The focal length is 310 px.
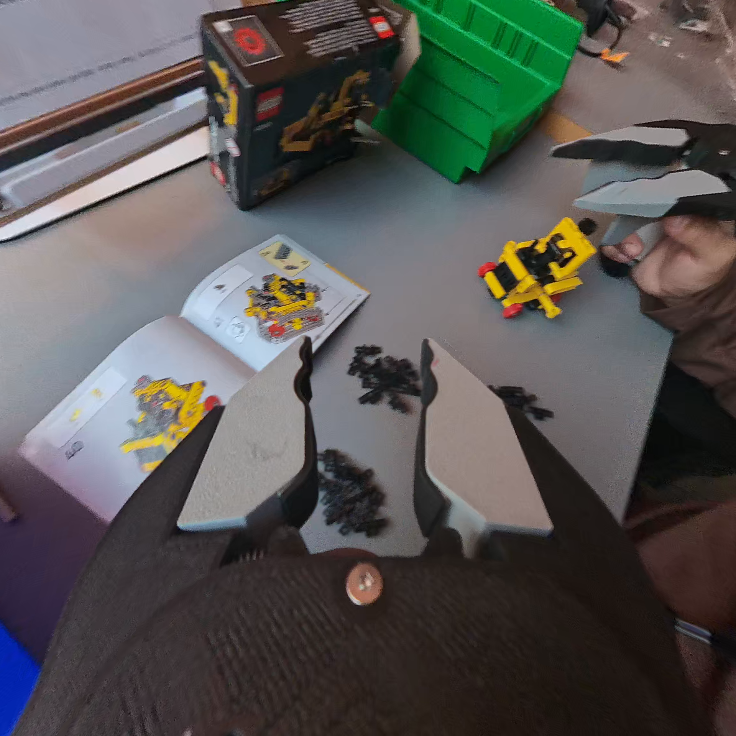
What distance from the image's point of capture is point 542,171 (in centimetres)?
40.0

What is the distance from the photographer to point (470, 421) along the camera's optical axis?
87mm

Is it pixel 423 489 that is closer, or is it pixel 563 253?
pixel 423 489

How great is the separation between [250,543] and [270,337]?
0.595 ft

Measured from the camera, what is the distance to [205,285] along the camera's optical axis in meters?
0.233

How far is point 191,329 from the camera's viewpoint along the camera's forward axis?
8.86 inches

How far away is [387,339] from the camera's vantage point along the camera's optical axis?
26.2 centimetres

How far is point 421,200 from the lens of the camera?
338mm

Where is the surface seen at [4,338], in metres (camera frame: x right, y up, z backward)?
(-0.245, 0.020, -0.208)

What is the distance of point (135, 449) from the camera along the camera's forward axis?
188 mm

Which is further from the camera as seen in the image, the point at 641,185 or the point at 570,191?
the point at 570,191

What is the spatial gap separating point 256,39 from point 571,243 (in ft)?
0.860

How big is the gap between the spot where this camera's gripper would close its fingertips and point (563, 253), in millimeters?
208

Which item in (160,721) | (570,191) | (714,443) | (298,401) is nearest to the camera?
(160,721)

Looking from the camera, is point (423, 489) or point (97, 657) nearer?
point (97, 657)

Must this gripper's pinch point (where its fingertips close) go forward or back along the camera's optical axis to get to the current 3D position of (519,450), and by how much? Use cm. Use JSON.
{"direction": "back", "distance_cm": 7.4}

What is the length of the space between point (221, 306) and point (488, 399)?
0.680ft

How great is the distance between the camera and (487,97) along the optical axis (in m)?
0.275

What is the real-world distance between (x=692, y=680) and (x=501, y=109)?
1.971 feet

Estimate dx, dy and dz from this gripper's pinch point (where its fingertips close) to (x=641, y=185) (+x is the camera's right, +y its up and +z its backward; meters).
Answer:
(0.199, 0.118, -0.073)

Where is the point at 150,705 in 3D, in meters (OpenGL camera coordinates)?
(-0.027, -0.042, -0.038)

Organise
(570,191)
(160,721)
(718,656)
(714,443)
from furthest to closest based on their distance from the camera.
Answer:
(570,191) → (714,443) → (718,656) → (160,721)

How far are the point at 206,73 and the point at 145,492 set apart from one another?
257 millimetres

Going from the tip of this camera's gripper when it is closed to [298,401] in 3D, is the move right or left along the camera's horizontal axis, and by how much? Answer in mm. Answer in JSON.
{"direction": "left", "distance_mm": 21}

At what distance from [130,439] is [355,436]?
141mm

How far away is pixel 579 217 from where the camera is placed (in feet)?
1.228

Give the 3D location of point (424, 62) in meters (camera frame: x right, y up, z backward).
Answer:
(0.053, 0.283, -0.286)
